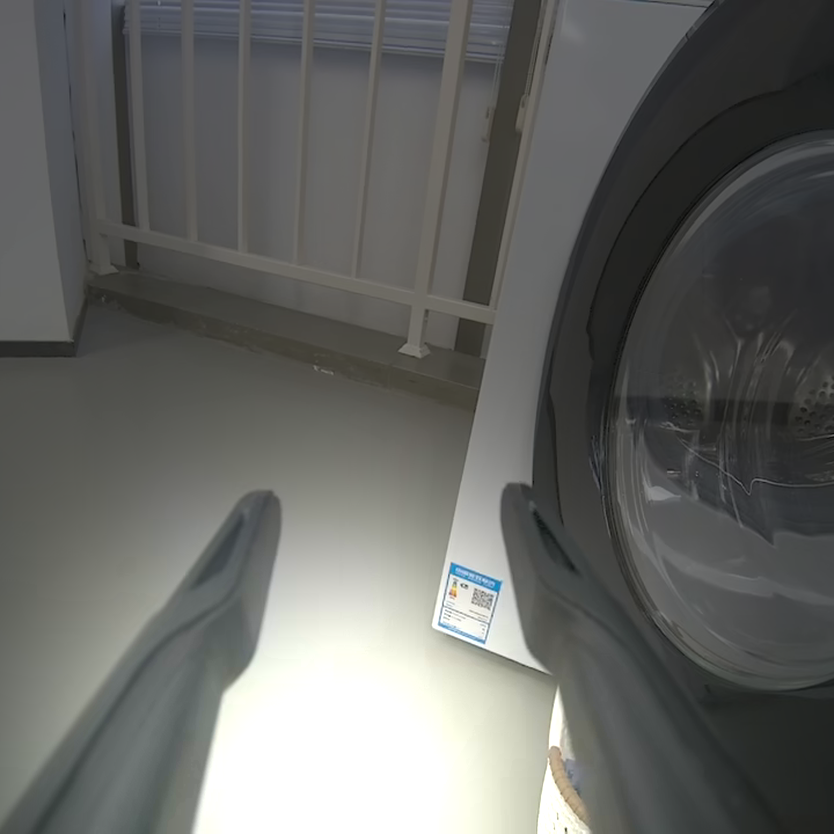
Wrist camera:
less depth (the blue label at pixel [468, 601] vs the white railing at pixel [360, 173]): The blue label
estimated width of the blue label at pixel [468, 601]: 65 mm
